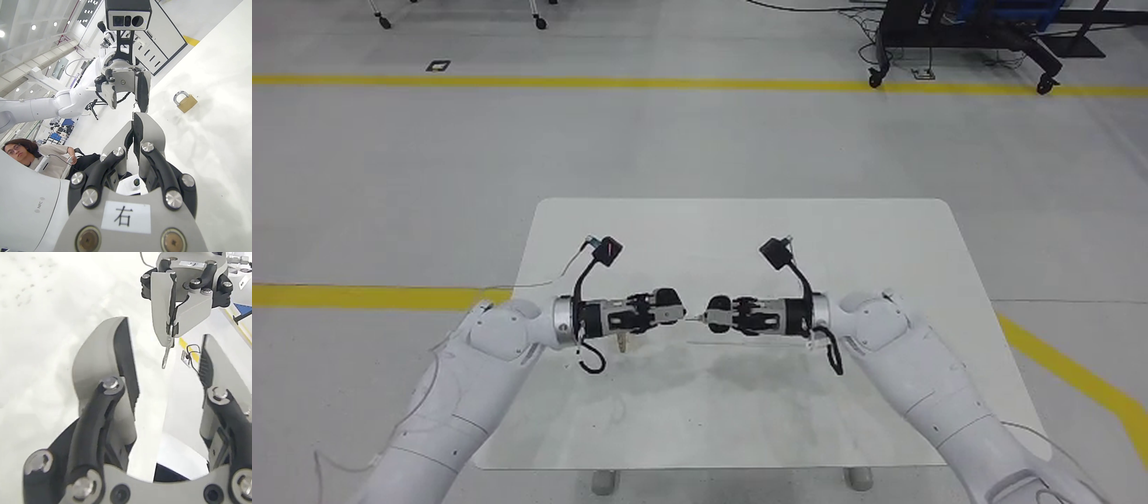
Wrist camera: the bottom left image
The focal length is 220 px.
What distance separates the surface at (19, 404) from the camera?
About 25.9 cm

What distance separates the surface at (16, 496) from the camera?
About 23.4 cm

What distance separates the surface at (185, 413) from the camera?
About 186.2 cm

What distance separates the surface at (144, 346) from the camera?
About 44.7 cm

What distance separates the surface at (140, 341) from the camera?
About 44.1 cm

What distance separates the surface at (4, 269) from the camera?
About 28.8 cm

